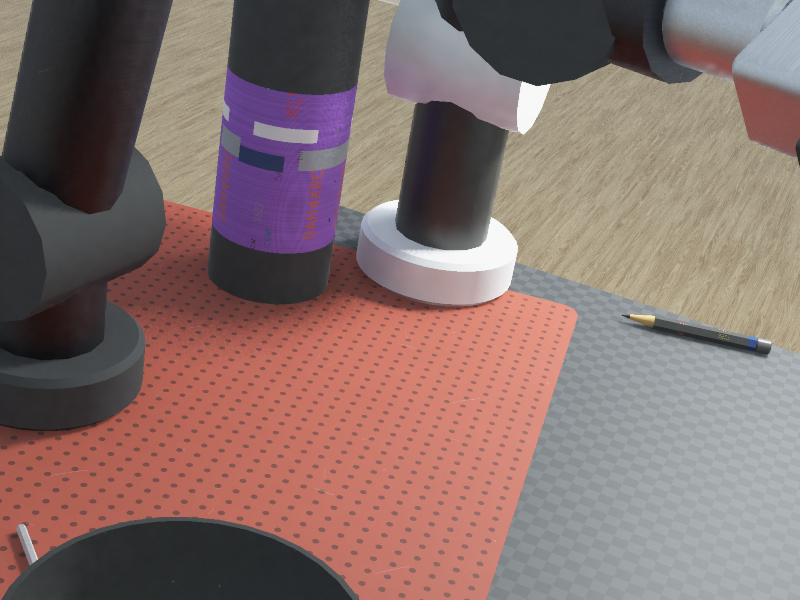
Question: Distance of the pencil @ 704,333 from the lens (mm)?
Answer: About 963 millimetres

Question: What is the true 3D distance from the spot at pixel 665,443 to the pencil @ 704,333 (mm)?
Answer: About 157 millimetres

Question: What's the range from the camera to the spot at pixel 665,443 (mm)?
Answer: About 832 millimetres

